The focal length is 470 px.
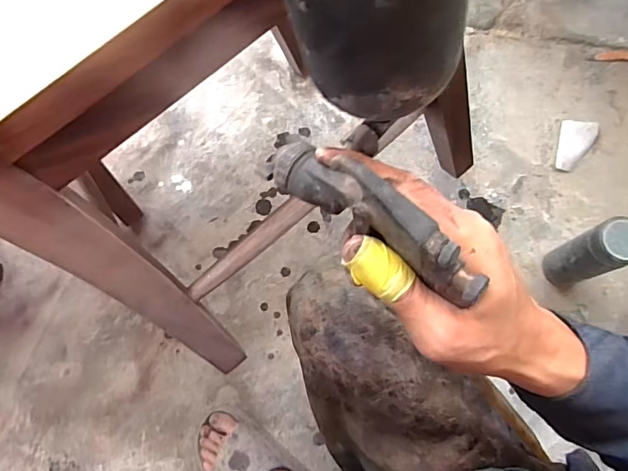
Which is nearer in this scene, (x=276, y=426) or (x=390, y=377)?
(x=390, y=377)

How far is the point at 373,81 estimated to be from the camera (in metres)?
0.194

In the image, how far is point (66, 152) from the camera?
35.9 cm

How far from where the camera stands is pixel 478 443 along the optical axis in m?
0.398

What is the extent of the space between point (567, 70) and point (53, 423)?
4.024 feet

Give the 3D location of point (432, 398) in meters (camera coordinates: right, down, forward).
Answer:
(0.105, 0.143, 0.408)

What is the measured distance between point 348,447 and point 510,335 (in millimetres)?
306

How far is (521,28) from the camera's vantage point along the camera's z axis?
1001 millimetres

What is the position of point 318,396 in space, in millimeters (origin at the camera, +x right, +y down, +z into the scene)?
(5, 152, 443)

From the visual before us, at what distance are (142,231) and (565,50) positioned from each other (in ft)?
3.202

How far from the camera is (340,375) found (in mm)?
417

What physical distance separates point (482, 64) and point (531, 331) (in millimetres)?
874

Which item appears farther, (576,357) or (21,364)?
(21,364)

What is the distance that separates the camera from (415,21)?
171 millimetres

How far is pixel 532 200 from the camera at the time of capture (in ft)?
2.909

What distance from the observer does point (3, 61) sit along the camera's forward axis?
1.553 feet

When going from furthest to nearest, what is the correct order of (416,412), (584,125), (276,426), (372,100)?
1. (584,125)
2. (276,426)
3. (416,412)
4. (372,100)

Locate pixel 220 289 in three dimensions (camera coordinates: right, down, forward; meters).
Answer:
(-0.171, 0.100, 0.872)

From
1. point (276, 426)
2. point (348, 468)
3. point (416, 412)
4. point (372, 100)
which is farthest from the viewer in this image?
point (276, 426)

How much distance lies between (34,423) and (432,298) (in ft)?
2.872

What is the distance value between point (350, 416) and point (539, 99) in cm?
81.6

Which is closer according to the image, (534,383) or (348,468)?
(534,383)

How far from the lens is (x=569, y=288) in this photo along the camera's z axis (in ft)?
2.676
